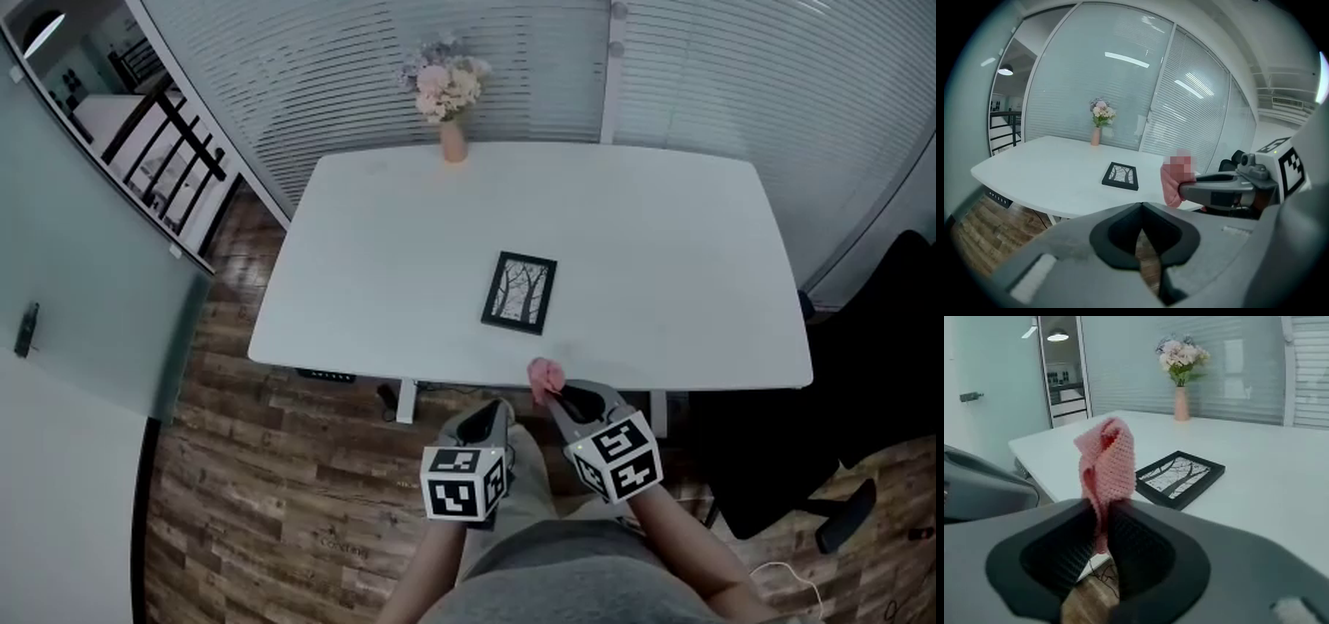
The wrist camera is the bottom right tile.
dist the pink cloth at (1108,457) to pixel (1057,533) in centimeters? Digits only. Answer: 5.2
How far is pixel (1128,410) located from pixel (1114,421) in centimeters? Digits only. Answer: 85.6
Order pixel (958,487) and pixel (991,507) by distance to the camera: which is closest? Answer: pixel (958,487)
From the camera's point of view, is pixel (1128,410) or pixel (1114,421) farther away? Answer: pixel (1128,410)
Distance of the pink cloth at (1108,457) from the lens in centimeters? Digits only. Answer: 10.8
Assess if pixel (968,484) is at a larger distance from the camera than pixel (1024,324). Write 1 for yes and 0 for no. Answer: 0
